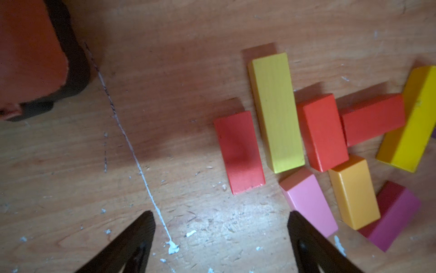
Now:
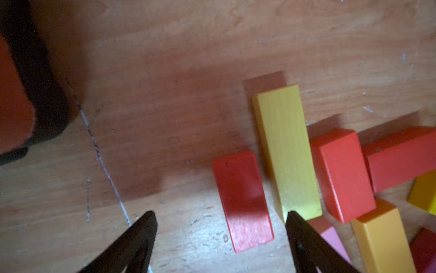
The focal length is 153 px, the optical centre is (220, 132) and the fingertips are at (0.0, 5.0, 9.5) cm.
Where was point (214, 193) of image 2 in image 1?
[215, 149]
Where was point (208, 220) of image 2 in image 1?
[209, 171]
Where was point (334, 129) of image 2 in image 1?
[317, 95]
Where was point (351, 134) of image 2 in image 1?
[330, 96]
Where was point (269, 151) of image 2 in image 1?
[262, 110]
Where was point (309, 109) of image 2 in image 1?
[296, 77]
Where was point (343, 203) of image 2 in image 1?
[321, 154]
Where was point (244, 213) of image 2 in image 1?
[241, 163]
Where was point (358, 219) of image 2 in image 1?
[334, 169]
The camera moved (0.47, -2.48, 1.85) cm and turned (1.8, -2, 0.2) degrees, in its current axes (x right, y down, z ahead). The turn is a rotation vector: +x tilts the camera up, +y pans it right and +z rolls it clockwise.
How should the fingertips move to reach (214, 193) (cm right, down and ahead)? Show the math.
Same point in image 1: (215, 149)
Lens distortion: small
Without the rotation = (215, 149) rotated by (-1.8, 2, -0.2) degrees = (220, 154)
Parallax in y = 154 - 193 = -39 px
Pixels from centre = 154 - 132 = 22 px
Depth = (focal length * move down - pixels from centre * move ahead) / parallax = (153 * (-2.48) - 22 * 1.85) / (-39) = (-379.44 - 40.7) / (-39) = -420.14 / (-39) = 10.8 cm
Right of the camera ≈ -0.4 cm
Down from the camera ≈ 4.1 cm
Offset = (right, down, depth) - fingertips = (-0.4, 4.1, 10.8) - (0.0, 5.0, 9.5) = (-0.4, -0.9, 1.3) cm
Between the fingers? no
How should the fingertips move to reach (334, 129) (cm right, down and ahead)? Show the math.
Same point in image 1: (317, 95)
Lens distortion: small
Without the rotation = (317, 95) rotated by (-1.8, 2, -0.2) degrees = (324, 99)
Parallax in y = 99 - 129 = -30 px
Pixels from centre = 99 - 132 = -33 px
Depth = (focal length * move down - pixels from centre * move ahead) / parallax = (153 * (-2.48) - (-33) * 1.85) / (-30) = (-379.44 - (-61.05)) / (-30) = -318.39 / (-30) = 10.6 cm
Right of the camera = (x - centre x) * depth / focal length = (334 - 220) * 10.6 / 153 = 7.9 cm
Down from the camera = (y - centre y) * depth / focal length = (129 - 132) * 10.6 / 153 = -0.2 cm
Offset = (right, down, depth) - fingertips = (7.9, -0.2, 10.6) - (0.0, 5.0, 9.5) = (7.9, -5.2, 1.1) cm
Between the fingers? no
